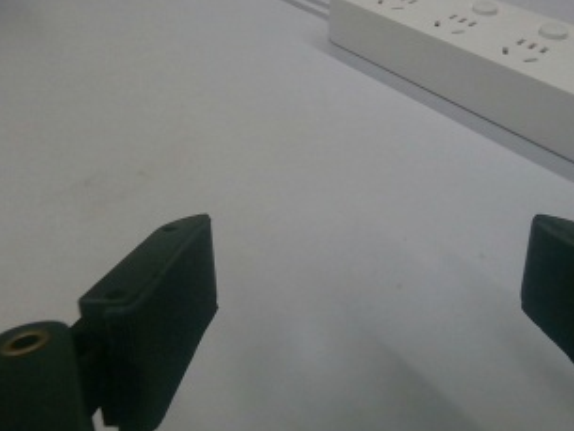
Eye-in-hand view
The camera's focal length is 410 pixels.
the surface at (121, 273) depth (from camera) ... 7.2 centimeters.
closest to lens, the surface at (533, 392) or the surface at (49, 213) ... The surface at (533, 392).
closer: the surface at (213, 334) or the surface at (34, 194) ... The surface at (213, 334).
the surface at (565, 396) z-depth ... 11.6 centimeters.
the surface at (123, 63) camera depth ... 26.3 centimeters.
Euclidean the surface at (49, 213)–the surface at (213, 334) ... 9.4 centimeters.
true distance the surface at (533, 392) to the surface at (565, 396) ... 1.0 centimeters.
